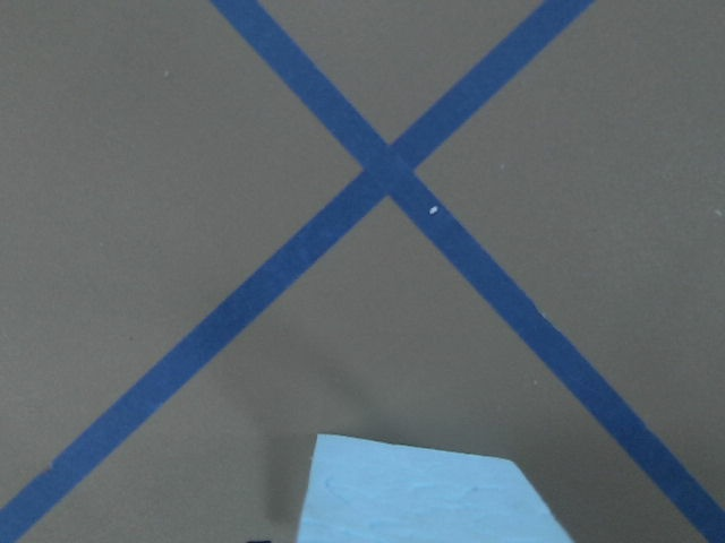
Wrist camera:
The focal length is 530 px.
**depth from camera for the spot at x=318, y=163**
Approx. 151 millimeters.

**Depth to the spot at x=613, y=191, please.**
Approx. 154 millimeters.

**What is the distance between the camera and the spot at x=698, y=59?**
Approx. 153 millimeters.

